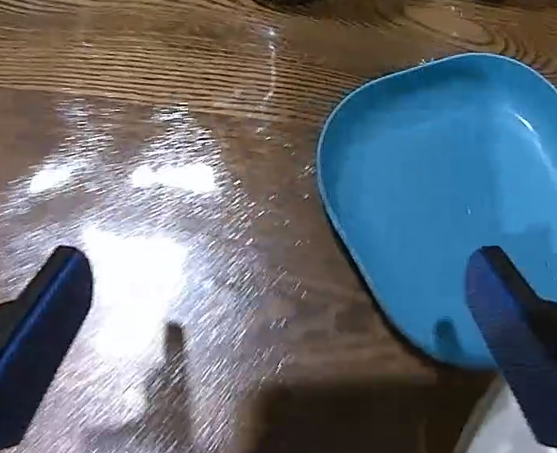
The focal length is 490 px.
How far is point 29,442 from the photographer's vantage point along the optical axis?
16.6cm

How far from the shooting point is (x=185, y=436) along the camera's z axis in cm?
17.4

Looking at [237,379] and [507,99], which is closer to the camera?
[237,379]

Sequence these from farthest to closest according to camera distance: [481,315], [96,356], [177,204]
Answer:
[177,204], [96,356], [481,315]

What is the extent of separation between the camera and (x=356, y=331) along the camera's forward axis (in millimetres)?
191

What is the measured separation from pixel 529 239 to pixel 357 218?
0.272ft

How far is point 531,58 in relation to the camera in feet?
0.79

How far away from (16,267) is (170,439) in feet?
0.30

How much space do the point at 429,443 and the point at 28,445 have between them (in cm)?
15.8

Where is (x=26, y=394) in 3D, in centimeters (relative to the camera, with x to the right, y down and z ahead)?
(-4.9, 3.6, 8.5)

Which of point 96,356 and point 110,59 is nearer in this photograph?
point 96,356

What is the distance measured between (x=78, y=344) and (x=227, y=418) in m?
0.06

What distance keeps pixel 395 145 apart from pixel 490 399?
11.8cm

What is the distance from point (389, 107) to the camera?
203 mm

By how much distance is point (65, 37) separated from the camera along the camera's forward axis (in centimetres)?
21.9

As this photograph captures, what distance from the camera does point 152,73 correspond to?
21.7cm

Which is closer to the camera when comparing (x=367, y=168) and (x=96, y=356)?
(x=96, y=356)

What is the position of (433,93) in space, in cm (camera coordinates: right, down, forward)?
(7.0, -5.8, 20.7)

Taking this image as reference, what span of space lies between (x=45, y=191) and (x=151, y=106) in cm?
6.2

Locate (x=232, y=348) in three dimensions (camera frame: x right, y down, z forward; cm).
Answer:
(-1.8, 4.8, 18.6)

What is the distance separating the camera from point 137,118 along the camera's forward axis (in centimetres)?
21.0

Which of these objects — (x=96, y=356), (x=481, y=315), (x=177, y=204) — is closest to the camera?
(x=481, y=315)

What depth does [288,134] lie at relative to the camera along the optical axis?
0.700 ft
